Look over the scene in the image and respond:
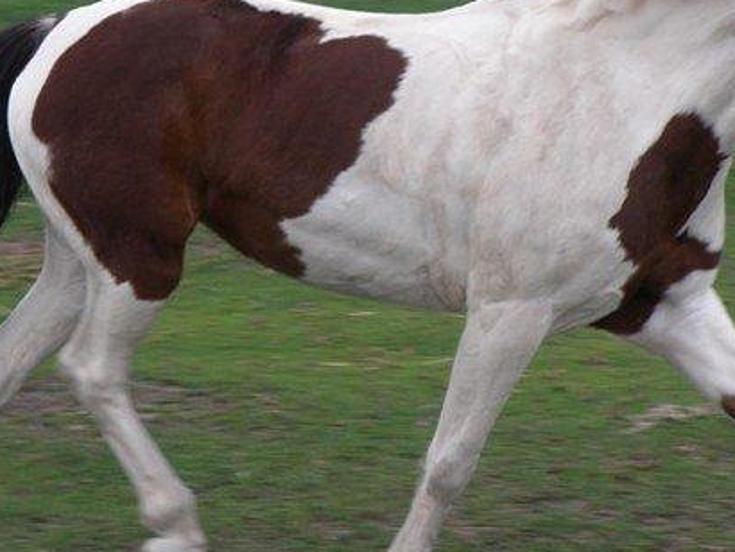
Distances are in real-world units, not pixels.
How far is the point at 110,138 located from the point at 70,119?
15 centimetres

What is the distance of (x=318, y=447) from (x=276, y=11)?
1980mm

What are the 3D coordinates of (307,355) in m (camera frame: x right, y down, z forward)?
(-0.27, 0.36, 7.91)

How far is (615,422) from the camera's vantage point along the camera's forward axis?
6.80m

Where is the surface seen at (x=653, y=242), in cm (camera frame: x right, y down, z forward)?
(78, -9, 466)

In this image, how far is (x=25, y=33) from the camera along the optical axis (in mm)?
5418

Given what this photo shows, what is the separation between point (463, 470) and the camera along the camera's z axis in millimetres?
4691

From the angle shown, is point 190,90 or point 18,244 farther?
point 18,244

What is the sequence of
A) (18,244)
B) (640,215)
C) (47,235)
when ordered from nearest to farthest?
(640,215) < (47,235) < (18,244)

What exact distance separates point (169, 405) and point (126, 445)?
2065mm

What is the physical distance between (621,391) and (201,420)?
176 cm

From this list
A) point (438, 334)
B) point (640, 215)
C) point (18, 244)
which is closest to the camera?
point (640, 215)

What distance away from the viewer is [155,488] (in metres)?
4.97

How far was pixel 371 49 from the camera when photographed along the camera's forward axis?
4.94 metres

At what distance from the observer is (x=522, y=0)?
197 inches

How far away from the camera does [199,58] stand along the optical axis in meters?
5.06

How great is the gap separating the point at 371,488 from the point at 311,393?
3.95 feet

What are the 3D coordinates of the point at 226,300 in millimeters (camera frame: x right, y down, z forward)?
(-726, 124, 9024)

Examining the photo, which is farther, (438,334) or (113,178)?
(438,334)

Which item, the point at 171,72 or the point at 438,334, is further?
the point at 438,334

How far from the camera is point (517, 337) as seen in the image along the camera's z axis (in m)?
4.62

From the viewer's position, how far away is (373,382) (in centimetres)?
744

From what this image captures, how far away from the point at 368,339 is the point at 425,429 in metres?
1.53
